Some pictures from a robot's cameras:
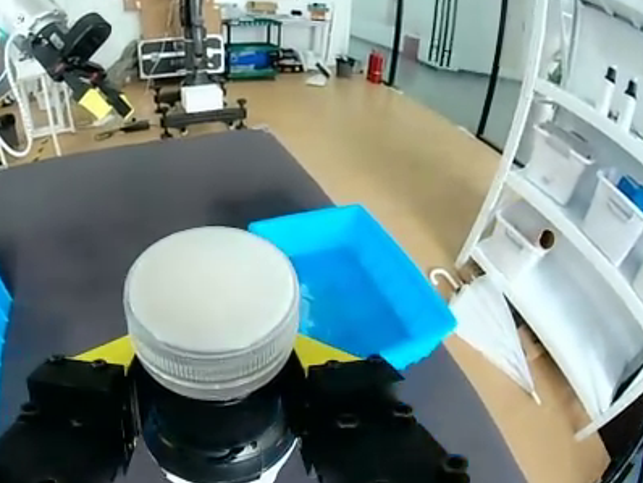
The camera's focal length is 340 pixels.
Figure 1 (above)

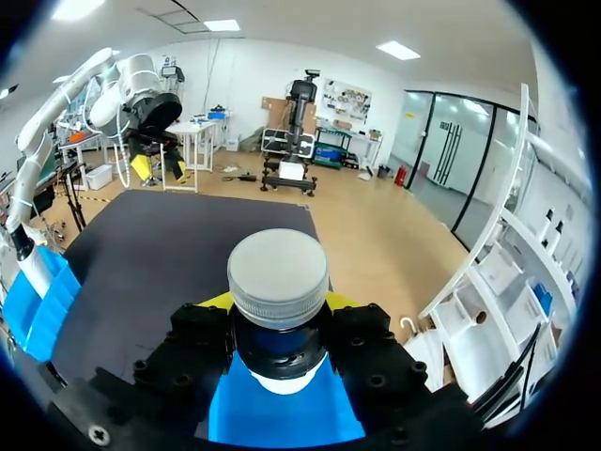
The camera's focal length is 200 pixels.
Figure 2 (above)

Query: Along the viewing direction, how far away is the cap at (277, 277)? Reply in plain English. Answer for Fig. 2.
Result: The cap at (277, 277) has a depth from the camera of 6.3 cm.
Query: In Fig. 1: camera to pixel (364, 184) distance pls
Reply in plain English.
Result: Pixel (364, 184) has a depth from the camera of 220.4 cm.
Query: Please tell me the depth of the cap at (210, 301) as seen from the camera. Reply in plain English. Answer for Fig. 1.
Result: From the lens, the cap at (210, 301) is about 6.4 cm away.
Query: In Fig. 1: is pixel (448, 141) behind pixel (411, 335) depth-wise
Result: yes
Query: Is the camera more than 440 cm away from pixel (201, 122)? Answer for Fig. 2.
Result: no
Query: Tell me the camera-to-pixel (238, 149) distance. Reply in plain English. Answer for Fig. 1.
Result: Relative to the camera, pixel (238, 149) sits at a depth of 70.9 cm.
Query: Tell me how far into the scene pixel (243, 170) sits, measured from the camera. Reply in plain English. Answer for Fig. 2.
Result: The estimated depth of pixel (243, 170) from the camera is 286.6 cm.
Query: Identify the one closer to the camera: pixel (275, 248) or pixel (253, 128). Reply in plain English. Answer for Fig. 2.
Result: Of pixel (275, 248) and pixel (253, 128), the shallower in depth is pixel (275, 248).
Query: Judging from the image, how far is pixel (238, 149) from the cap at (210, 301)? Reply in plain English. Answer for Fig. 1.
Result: Measured in 3D, the distance from pixel (238, 149) to the cap at (210, 301) is 69.7 cm.
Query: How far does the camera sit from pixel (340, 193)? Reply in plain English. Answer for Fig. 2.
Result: The range from the camera to pixel (340, 193) is 279.4 cm.
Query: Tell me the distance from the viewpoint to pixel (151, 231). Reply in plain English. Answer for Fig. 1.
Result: From the lens, pixel (151, 231) is about 47.3 cm away.
